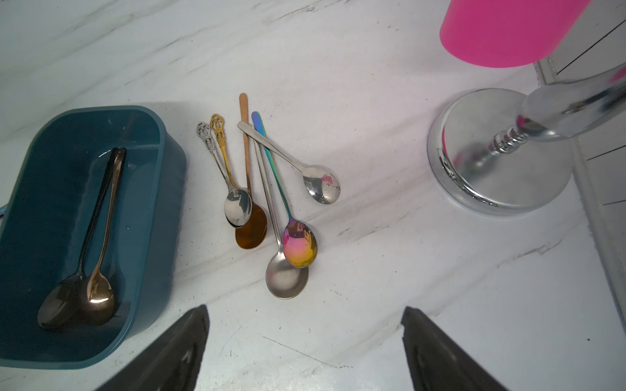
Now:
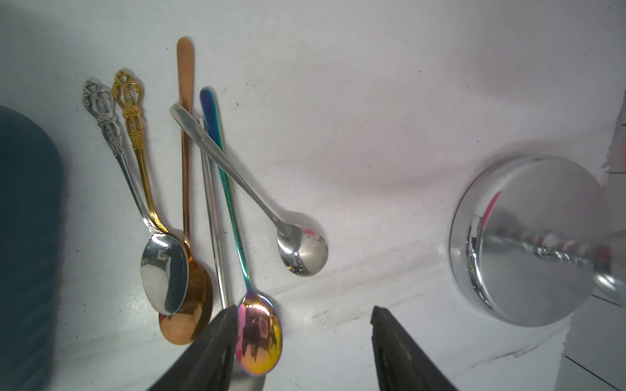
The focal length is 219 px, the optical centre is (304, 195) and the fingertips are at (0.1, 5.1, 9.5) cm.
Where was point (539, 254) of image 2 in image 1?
[503, 151]
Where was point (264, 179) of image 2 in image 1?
[290, 150]
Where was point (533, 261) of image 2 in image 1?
[499, 157]
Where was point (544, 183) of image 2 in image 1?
[478, 104]
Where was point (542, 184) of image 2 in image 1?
[477, 105]
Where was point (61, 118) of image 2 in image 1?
[186, 142]
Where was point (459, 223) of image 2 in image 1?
[431, 149]
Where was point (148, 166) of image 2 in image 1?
[227, 156]
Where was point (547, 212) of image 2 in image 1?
[489, 121]
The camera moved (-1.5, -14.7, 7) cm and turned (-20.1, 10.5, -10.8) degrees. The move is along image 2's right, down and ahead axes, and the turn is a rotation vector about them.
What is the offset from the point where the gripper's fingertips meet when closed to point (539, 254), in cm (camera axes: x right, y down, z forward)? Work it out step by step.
Match in image 1: (503, 151)
Lens distortion: small
Without the rotation = (503, 151) rotated by (20.1, -10.5, 10.8) degrees = (466, 110)
Parallax in y = 110 - 254 = -144 px
Pixels from centre = 110 - 195 = -85 px
Depth = (focal length * move down - pixels from centre * move ahead) / parallax = (219 * (-14.7) - (-85) * 7) / (-144) = (-3219.3 - (-595)) / (-144) = -2624.3 / (-144) = 18.2 cm
Right of the camera ~ 19.6 cm
Down from the camera ~ 4.6 cm
Offset = (right, down, depth) - fingertips = (19.6, 4.6, 18.2) - (0.1, 5.1, 9.5) = (19.5, -0.5, 8.7) cm
Between the fingers? no
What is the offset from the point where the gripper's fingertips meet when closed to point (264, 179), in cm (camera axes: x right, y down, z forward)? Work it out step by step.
Match in image 1: (290, 150)
Lens distortion: small
Without the rotation = (290, 150) rotated by (20.1, -10.5, 10.8) degrees = (262, 51)
Parallax in y = 51 - 179 = -128 px
Pixels from centre = 51 - 195 = -144 px
Depth = (focal length * move down - pixels from centre * move ahead) / parallax = (219 * (-14.7) - (-144) * 7) / (-128) = (-3219.3 - (-1008)) / (-128) = -2211.3 / (-128) = 17.3 cm
Right of the camera ~ -3.2 cm
Down from the camera ~ -1.1 cm
Offset = (right, down, depth) - fingertips = (-3.2, -1.1, 17.3) - (0.1, 5.1, 9.5) = (-3.3, -6.2, 7.8) cm
Between the fingers? no
